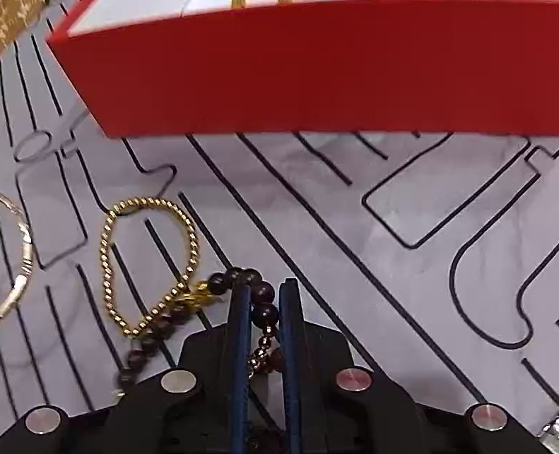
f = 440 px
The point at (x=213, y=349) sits 3.7 inches from the camera.
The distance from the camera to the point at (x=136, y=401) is 2.9 inches.
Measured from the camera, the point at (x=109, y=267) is 6.8 inches away.
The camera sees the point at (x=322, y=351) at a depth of 3.8 inches.
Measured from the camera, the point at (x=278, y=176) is 7.1 inches away.
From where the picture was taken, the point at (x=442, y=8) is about 4.8 inches away.
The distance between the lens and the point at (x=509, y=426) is 2.6 inches.
